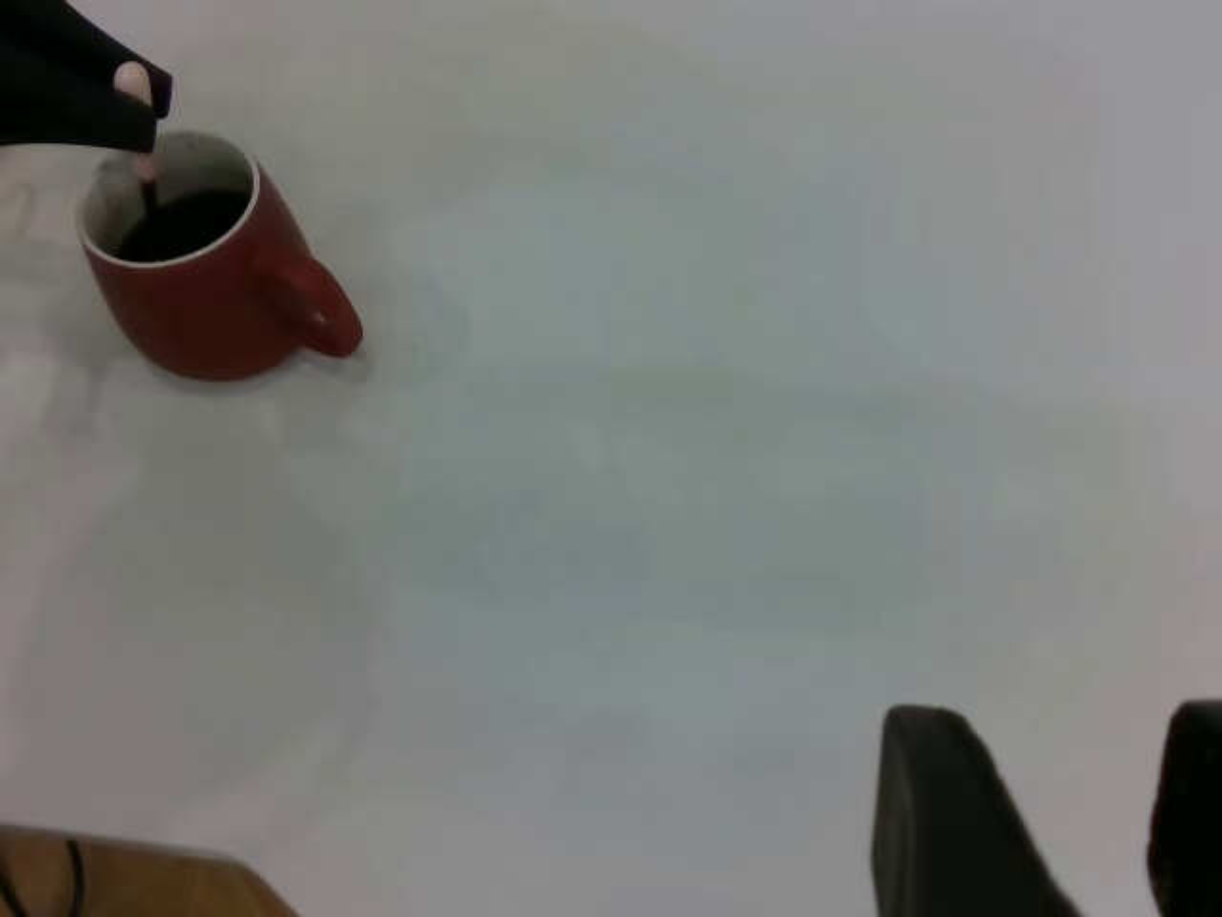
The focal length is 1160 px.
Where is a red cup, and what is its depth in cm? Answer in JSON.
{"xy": [201, 287], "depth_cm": 52.5}
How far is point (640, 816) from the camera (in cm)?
47.0
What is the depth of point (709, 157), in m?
0.655
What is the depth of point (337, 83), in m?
0.688
